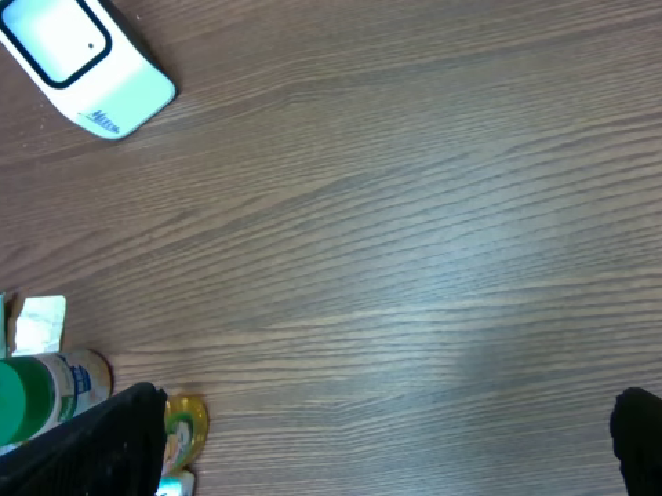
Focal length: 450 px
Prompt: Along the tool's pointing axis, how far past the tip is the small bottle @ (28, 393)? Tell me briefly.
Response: Along the tool axis, the small bottle @ (28, 393) sits beyond the tool tip by 7.3 inches.

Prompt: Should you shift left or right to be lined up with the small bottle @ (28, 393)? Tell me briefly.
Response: The side of the gripper that the small bottle @ (28, 393) is on is the left.

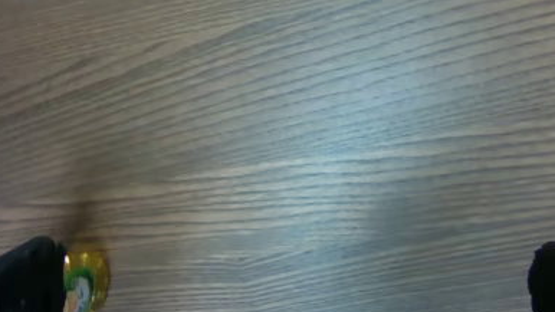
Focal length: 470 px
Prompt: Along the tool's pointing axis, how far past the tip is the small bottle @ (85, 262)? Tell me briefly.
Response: Along the tool axis, the small bottle @ (85, 262) sits beyond the tool tip by 8.4 inches.

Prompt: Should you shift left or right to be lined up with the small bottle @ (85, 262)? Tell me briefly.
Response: The side of the gripper that the small bottle @ (85, 262) is on is the left.

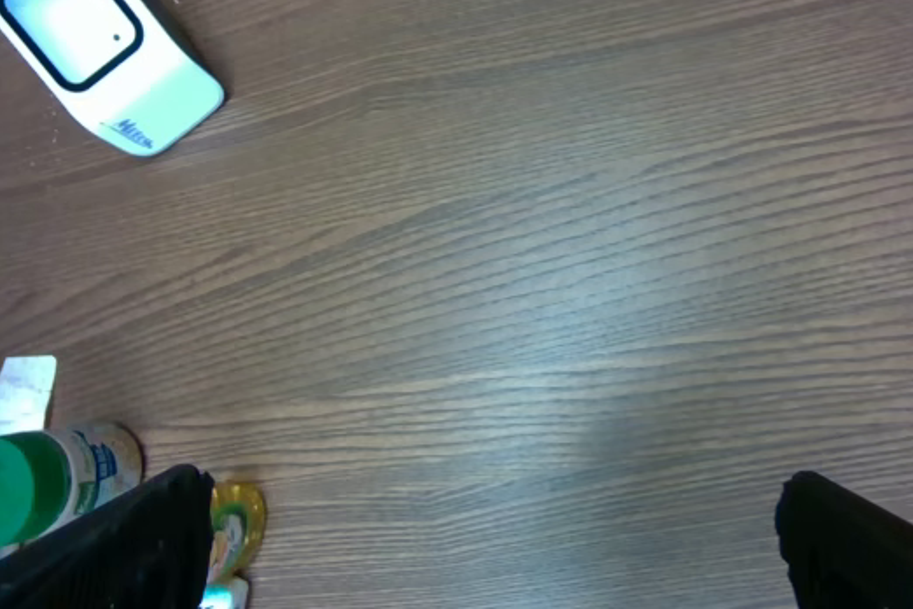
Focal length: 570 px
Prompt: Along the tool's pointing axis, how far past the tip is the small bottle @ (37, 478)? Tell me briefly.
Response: Along the tool axis, the small bottle @ (37, 478) sits beyond the tool tip by 7.3 inches.

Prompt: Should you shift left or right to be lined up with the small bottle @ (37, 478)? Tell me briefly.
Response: The side of the gripper that the small bottle @ (37, 478) is on is the left.

